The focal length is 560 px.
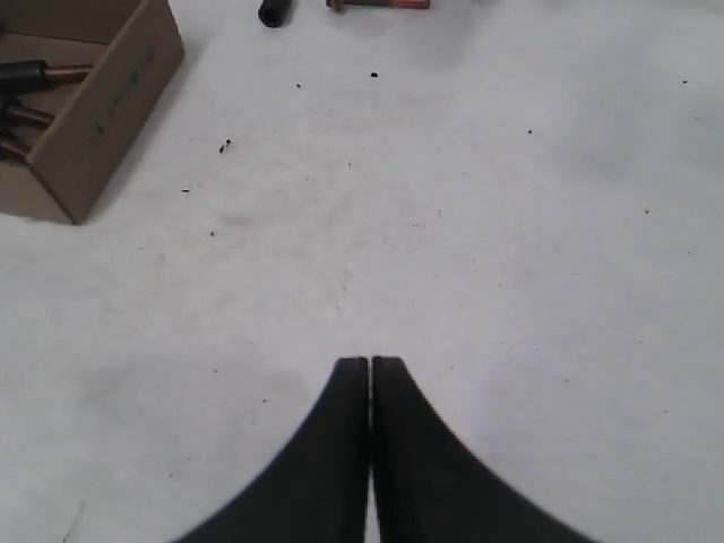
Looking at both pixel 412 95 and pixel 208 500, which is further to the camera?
pixel 412 95

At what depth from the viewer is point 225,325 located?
0.275 metres

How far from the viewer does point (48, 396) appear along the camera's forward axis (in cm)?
25.9

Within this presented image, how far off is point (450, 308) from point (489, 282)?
0.025 m

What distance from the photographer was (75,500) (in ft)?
0.768

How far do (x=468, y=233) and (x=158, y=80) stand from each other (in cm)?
22.2

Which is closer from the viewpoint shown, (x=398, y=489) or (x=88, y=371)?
(x=398, y=489)

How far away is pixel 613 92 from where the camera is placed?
1.153 ft

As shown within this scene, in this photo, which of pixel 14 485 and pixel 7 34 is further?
pixel 7 34

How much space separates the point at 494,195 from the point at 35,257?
0.252m

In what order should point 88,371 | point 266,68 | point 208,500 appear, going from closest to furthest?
point 208,500, point 88,371, point 266,68

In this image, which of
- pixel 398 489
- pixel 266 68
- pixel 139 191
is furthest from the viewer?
pixel 266 68

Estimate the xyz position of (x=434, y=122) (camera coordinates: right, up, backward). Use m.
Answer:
(0.044, 0.077, -0.345)

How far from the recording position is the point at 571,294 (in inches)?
10.86

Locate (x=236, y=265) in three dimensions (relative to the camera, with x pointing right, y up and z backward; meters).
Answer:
(-0.066, -0.009, -0.294)

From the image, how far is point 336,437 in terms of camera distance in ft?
0.276

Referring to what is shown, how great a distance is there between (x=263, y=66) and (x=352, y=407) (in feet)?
1.087

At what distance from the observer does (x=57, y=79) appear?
14.50 inches

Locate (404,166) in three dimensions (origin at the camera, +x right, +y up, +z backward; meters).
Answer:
(0.024, 0.047, -0.326)

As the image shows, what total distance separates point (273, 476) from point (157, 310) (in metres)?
0.226

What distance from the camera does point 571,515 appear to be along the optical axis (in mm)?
223

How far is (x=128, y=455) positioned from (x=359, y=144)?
0.671 feet

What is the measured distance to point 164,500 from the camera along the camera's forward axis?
0.764ft
